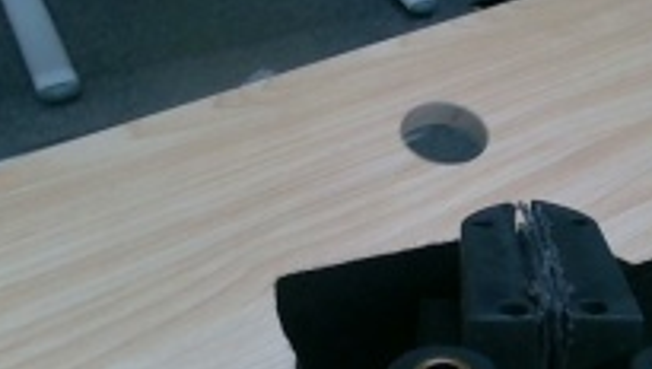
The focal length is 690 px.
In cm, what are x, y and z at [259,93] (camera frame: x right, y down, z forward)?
(-3.5, -5.1, 40.6)

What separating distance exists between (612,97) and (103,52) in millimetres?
1252

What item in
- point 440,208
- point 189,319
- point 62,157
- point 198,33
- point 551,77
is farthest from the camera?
point 198,33

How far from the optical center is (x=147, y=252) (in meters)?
0.33

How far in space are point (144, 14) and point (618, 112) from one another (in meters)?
1.33

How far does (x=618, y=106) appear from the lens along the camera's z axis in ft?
1.32

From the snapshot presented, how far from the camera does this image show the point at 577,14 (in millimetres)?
466

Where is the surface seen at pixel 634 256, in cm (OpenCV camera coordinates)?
(15.6, 3.6, 32.8)

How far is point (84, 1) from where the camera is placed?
62.93 inches

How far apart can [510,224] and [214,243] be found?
0.24 meters

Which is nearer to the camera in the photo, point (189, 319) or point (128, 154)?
point (189, 319)

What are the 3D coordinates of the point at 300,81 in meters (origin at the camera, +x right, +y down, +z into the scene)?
(-0.013, -0.060, 0.414)

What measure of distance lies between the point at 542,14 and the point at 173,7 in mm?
1244

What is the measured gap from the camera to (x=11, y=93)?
140.1 centimetres

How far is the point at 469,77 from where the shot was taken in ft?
1.38

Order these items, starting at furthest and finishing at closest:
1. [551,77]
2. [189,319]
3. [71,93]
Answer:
[71,93] → [551,77] → [189,319]

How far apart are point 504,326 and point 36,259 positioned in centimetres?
29.4

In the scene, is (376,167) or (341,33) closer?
(376,167)

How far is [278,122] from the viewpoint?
39.1 cm

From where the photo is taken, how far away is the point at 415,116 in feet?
1.30

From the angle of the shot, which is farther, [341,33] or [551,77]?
[341,33]

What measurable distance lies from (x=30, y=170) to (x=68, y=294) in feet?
0.26

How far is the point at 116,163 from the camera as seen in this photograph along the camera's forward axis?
371 millimetres
